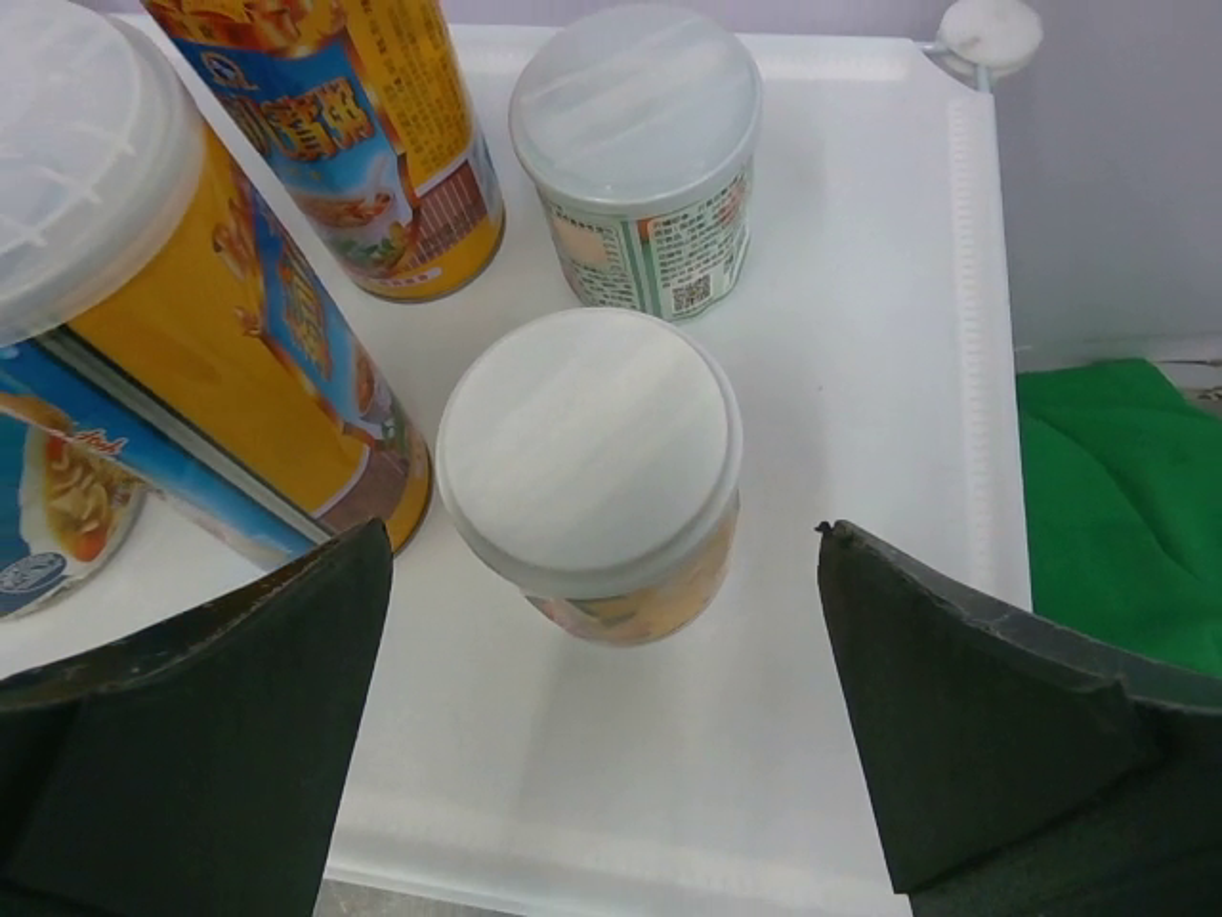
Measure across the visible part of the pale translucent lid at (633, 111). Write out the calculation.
True size ≈ 6.6 cm
Endpoints: (510, 111), (758, 111)
Size in pixels = 758 - 510 = 248 px
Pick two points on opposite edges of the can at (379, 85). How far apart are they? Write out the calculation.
True size ≈ 5.8 cm
Endpoints: (272, 167), (447, 34)
Size in pixels = √((447 - 272)² + (167 - 34)²) = 220 px
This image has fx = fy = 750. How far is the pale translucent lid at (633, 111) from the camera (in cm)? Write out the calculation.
Distance from the camera = focal length × true size / size in pixels = 750 × 6.6 / 248 = 20.0 cm
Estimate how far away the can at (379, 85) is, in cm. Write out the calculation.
Distance from the camera = focal length × true size / size in pixels = 750 × 5.8 / 220 = 19.8 cm
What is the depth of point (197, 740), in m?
0.081
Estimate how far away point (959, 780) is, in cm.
8.9
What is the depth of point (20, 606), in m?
0.219
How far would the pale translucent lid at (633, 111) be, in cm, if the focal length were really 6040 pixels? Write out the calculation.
Distance from the camera = focal length × true size / size in pixels = 6040 × 6.6 / 248 = 160.7 cm
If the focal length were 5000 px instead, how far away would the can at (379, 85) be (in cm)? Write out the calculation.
Distance from the camera = focal length × true size / size in pixels = 5000 × 5.8 / 220 = 131.8 cm
